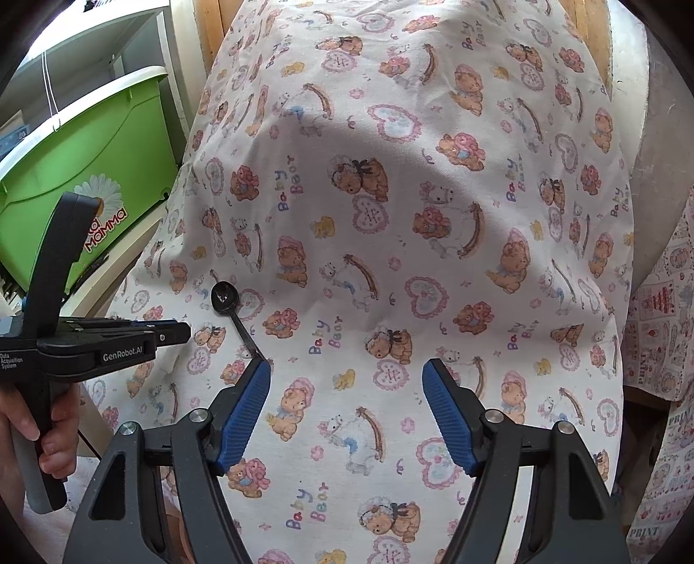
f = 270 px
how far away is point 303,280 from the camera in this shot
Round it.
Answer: 0.22 meters
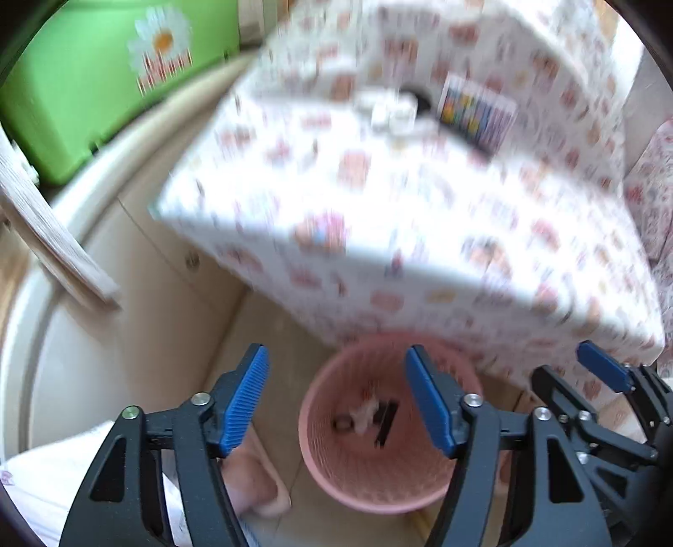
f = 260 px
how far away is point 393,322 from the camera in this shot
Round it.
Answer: 0.23 meters
